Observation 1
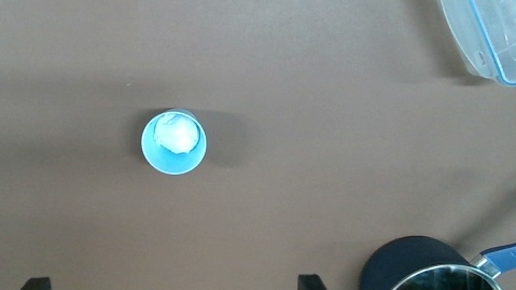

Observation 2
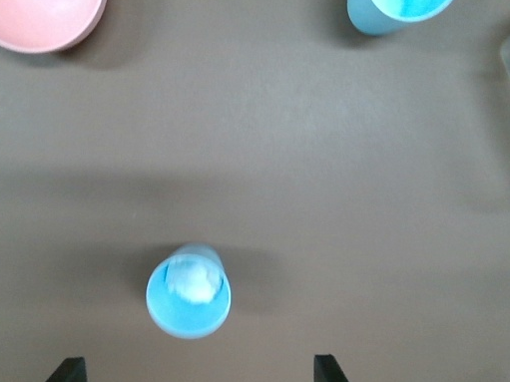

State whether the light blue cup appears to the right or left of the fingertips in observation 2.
Right
